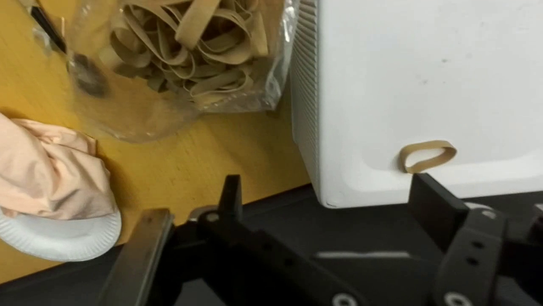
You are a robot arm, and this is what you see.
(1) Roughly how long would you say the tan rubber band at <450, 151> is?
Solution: around 6 cm
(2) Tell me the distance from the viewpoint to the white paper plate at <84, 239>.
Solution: That's 55 cm.
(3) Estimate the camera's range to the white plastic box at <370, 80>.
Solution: 27 cm from the camera.
